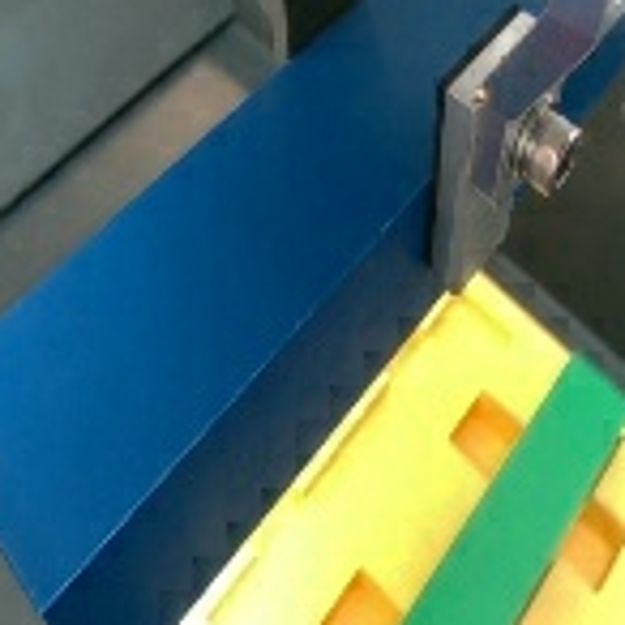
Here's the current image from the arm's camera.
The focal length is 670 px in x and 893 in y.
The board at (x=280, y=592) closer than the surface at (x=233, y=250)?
nope
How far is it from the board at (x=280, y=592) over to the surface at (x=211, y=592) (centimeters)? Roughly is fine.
3 centimeters
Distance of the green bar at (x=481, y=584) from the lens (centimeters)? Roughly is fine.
30 centimeters
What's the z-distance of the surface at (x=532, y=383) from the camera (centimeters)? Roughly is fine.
37 centimeters
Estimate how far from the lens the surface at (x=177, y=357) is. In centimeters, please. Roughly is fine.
12 centimeters
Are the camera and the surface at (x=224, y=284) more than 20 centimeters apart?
nope
